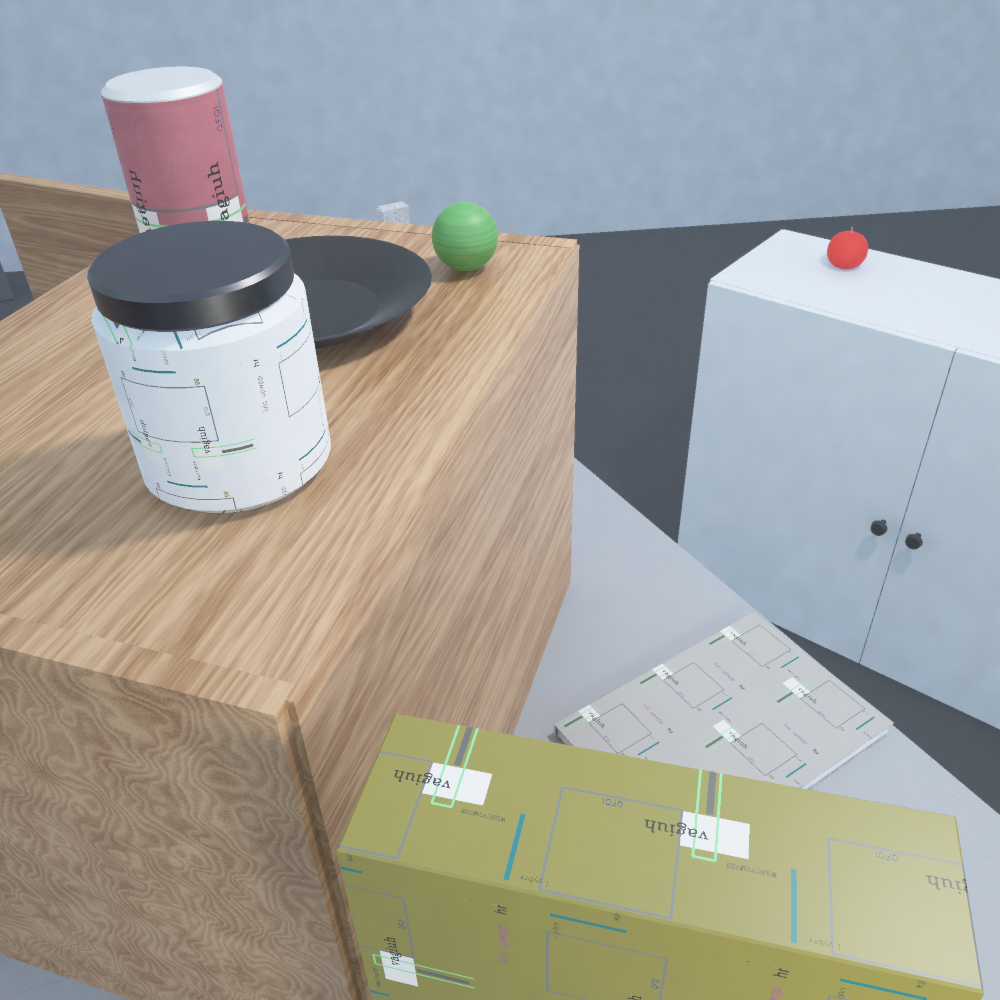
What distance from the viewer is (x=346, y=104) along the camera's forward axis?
3.211m

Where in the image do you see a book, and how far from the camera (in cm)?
(735, 712), 68.3 cm

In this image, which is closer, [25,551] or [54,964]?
[25,551]

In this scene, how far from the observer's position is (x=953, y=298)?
1.518 metres

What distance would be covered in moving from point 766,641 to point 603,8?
2967 millimetres

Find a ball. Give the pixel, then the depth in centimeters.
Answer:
(464, 236), 57.1 centimeters

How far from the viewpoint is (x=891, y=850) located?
0.921 feet

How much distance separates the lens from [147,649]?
1.113ft

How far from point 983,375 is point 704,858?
51.43 inches

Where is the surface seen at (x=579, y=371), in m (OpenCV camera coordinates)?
(0.236, -0.382, 2.733)

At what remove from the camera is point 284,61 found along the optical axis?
310.8cm

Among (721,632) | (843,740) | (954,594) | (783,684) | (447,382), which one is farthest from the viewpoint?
(954,594)

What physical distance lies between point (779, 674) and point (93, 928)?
1.623 feet

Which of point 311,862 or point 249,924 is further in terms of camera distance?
point 249,924

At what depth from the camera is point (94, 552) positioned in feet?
1.263

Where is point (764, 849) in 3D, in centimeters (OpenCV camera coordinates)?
(8.1, 10.7, 28.2)

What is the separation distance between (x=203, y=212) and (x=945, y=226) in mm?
3609

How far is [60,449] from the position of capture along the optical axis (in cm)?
44.7

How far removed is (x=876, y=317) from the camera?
1.472 metres
